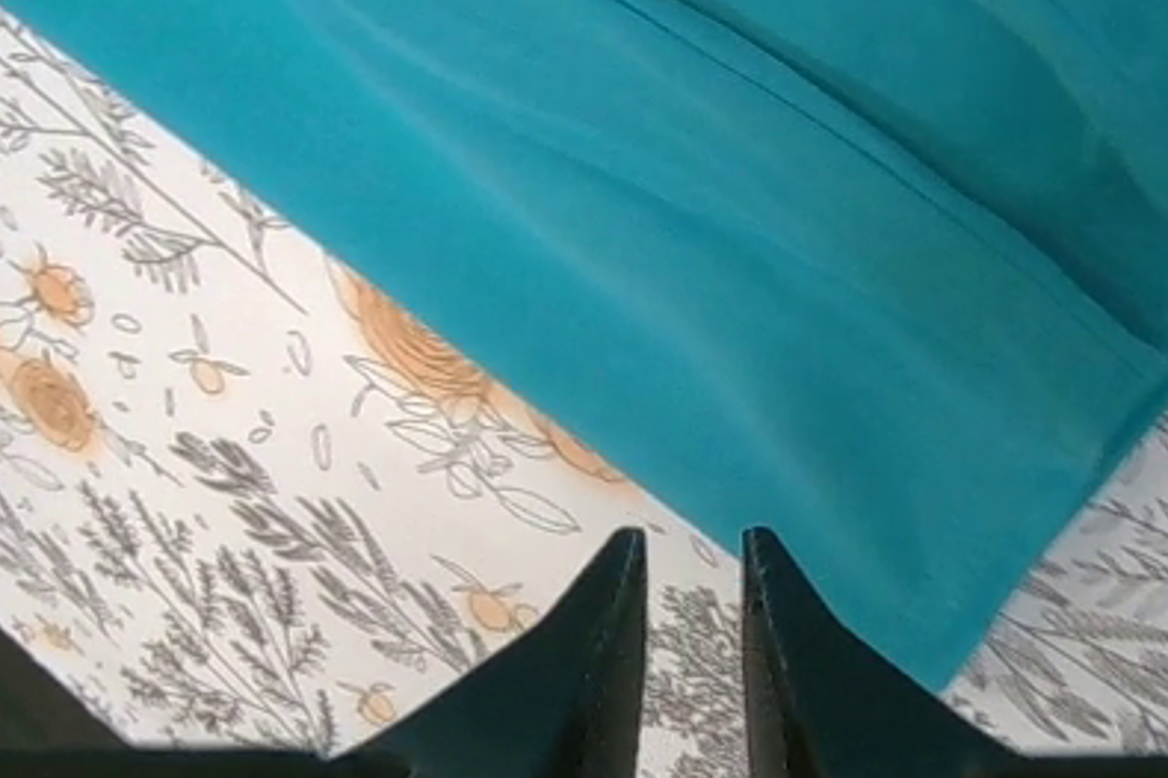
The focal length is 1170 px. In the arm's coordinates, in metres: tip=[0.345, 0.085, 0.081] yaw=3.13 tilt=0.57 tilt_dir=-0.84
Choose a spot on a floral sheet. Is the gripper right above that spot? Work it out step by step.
Floral sheet: at (190, 457)
Where the gripper would land: (845, 357)
Offset right in the picture ≈ -0.172 m
Offset up in the picture ≈ -0.062 m
Picture right, in the arm's axes = (cos(yaw), sin(yaw)) = (cos(3.13), sin(3.13)) = (-1.000, 0.012)
Picture up, in the arm's axes = (-sin(yaw), cos(yaw)) = (-0.012, -1.000)
Move = offset right · picture right + offset up · picture up = -0.172 · (-1.000, 0.012) + (-0.062) · (-0.012, -1.000) = (0.173, 0.060) m
Goal = tip + move = (0.345, 0.085) + (0.173, 0.060) = (0.518, 0.145) m
Length of the move = √(0.173² + 0.060²) = 0.183 m
Lined up (within 0.02 m)? 0.183 ≥ 0.02, so no
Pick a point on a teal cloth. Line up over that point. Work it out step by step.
Teal cloth: at (841, 78)
Where the gripper would land: (845, 357)
Offset right in the picture ≈ -0.003 m
Offset up in the picture ≈ 0.048 m
Picture right, in the arm's axes = (cos(yaw), sin(yaw)) = (cos(3.13), sin(3.13)) = (-1.000, 0.012)
Picture up, in the arm's axes = (-sin(yaw), cos(yaw)) = (-0.012, -1.000)
Move = offset right · picture right + offset up · picture up = -0.003 · (-1.000, 0.012) + 0.048 · (-0.012, -1.000) = (0.002, -0.048) m
Goal = tip + move = (0.345, 0.085) + (0.002, -0.048) = (0.347, 0.037) m
Length of the move = √(0.002² + (-0.048)²) = 0.048 m
Lined up before the move (within 0.02 m)? 0.048 ≥ 0.02, so no
